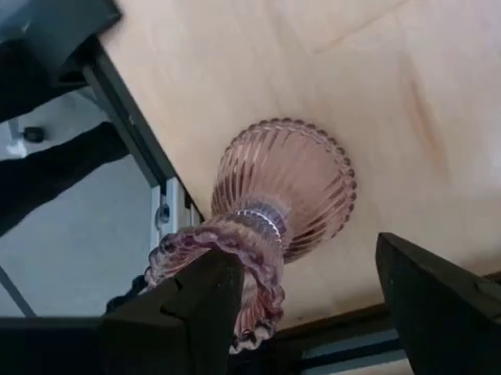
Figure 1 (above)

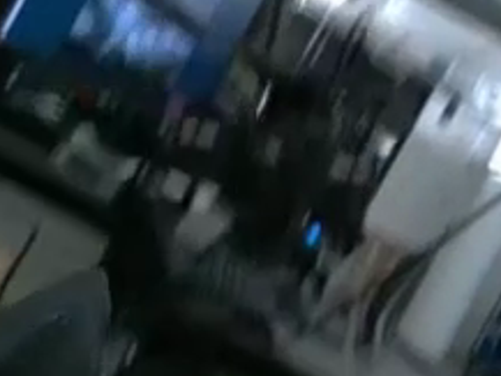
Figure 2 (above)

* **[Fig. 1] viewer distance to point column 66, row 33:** 165 mm
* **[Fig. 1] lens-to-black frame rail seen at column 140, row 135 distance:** 176 mm
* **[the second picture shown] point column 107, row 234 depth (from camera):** 1144 mm
